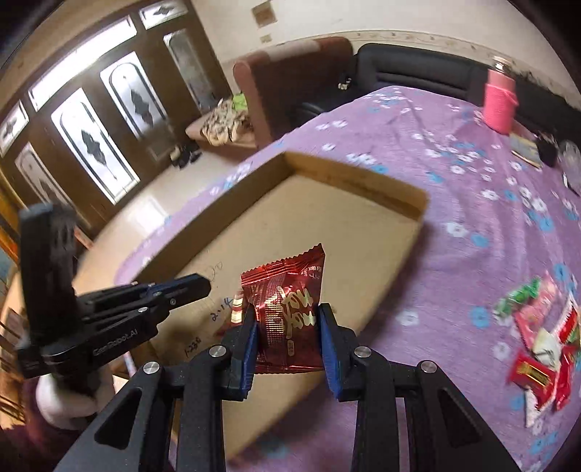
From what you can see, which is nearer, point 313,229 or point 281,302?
point 281,302

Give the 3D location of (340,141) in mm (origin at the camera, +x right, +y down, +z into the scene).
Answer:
(89, -182, 333)

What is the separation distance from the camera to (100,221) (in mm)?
2201

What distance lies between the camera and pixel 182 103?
2264mm

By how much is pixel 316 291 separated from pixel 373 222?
0.483 feet

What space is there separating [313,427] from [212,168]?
2.35 m

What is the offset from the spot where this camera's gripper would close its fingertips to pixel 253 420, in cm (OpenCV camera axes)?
(-2.8, 9.8, 0.8)

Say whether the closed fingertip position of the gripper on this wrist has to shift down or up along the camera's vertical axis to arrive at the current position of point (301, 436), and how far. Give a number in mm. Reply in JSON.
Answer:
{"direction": "down", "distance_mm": 106}

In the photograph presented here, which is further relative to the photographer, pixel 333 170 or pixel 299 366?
pixel 333 170

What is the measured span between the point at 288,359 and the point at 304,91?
5.089 ft

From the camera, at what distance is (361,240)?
21.4cm

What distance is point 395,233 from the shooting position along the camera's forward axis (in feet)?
0.68

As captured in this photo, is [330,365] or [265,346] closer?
[330,365]

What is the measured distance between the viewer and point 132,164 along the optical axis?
2.24m

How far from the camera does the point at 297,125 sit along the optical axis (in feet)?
4.26

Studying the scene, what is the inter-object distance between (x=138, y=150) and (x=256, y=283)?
10.259 ft

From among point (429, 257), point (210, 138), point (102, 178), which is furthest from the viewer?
point (102, 178)

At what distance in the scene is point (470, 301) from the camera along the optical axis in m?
0.15

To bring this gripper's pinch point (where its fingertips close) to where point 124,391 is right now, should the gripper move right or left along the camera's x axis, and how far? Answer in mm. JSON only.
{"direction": "left", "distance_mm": 55}

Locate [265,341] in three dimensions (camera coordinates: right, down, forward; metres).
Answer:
(-0.010, 0.044, 0.101)

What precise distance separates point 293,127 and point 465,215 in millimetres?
1388

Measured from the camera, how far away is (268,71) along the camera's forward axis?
967mm

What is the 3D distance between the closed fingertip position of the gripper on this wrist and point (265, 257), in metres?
0.11

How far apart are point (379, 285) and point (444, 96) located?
616 mm

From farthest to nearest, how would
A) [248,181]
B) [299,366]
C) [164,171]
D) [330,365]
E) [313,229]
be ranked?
[164,171], [248,181], [313,229], [299,366], [330,365]

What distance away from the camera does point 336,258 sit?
0.21m

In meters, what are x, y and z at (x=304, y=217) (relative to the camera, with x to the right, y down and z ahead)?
(0.021, -0.038, 0.251)
